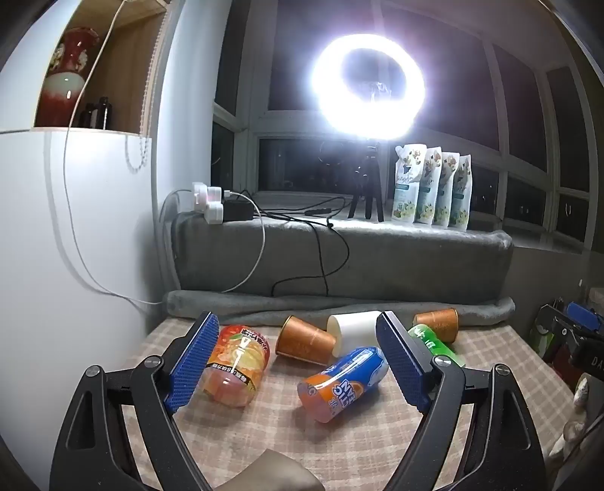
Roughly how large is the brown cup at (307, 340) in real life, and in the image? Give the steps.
Actual size ≈ 8.2 cm
Edge pixels: (279, 333), (333, 347)
Size in the image = sqrt((333 - 279)^2 + (347 - 333)^2) = 56 px
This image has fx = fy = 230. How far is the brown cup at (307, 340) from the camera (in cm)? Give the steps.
Depth = focal length * actual size / size in the image = 230 * 8.2 / 56 = 33.7 cm
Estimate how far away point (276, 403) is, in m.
0.27
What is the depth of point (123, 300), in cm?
35.3
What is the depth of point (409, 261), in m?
0.43
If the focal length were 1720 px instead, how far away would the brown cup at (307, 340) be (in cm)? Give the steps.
Depth = focal length * actual size / size in the image = 1720 * 8.2 / 56 = 251.9 cm
